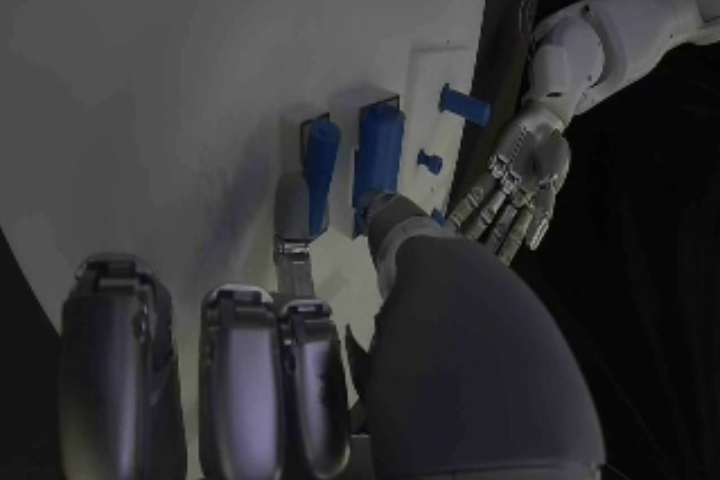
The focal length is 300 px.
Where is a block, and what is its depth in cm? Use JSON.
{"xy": [380, 149], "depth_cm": 16.3}
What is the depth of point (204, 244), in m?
0.127
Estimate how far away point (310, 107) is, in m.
0.148
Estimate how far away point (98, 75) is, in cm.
6.8
